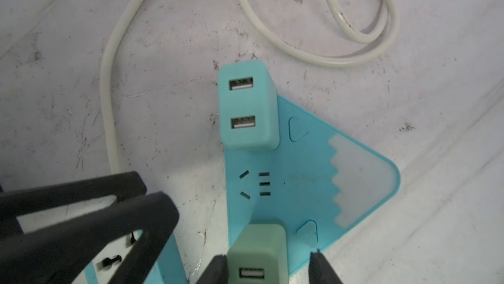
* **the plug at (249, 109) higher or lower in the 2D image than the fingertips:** higher
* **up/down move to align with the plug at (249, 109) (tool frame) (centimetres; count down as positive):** -6
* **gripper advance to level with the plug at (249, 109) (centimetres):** 4
